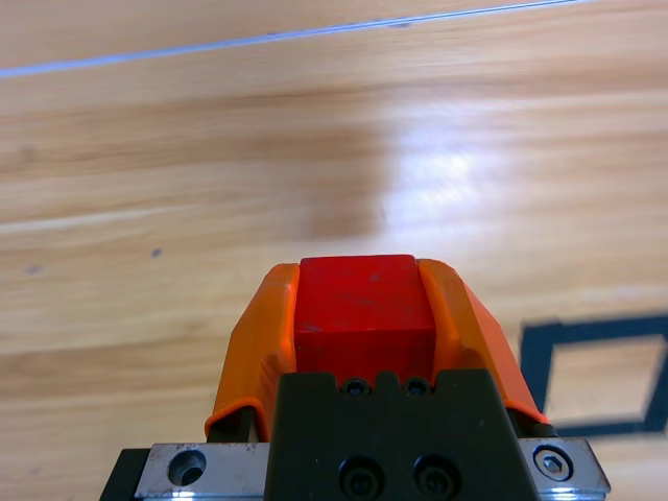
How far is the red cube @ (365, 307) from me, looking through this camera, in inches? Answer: 4.5
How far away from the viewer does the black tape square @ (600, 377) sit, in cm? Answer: 24.4
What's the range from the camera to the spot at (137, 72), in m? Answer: 0.170
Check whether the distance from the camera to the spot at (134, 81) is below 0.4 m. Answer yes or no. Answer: Yes
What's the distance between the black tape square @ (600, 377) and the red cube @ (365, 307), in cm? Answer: 20.9
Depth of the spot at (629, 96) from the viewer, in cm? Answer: 17.4
